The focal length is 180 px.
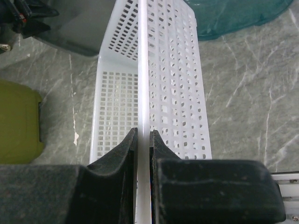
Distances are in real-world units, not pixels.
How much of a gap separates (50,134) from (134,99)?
0.35 meters

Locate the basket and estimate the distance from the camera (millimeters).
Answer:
(175,84), 203 millimeters

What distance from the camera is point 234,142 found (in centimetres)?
37.3

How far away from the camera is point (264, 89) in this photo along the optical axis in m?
0.36

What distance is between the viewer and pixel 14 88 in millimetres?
500

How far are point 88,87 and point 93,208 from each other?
52.7cm

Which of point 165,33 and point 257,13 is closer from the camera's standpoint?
point 165,33

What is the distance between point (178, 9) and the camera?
23.1cm

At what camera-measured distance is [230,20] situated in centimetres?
39.8

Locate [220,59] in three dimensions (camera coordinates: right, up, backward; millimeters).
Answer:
(147, 112, -398)

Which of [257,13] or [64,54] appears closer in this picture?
[257,13]

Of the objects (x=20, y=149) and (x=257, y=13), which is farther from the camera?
(x=20, y=149)

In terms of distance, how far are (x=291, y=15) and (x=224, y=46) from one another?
13.2cm

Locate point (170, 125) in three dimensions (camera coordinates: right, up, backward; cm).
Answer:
(1.8, -1.5, -18.5)

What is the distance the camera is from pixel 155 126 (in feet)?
0.53

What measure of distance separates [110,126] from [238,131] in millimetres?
254

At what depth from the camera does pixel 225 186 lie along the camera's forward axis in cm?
3.2

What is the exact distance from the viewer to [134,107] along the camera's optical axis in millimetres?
356
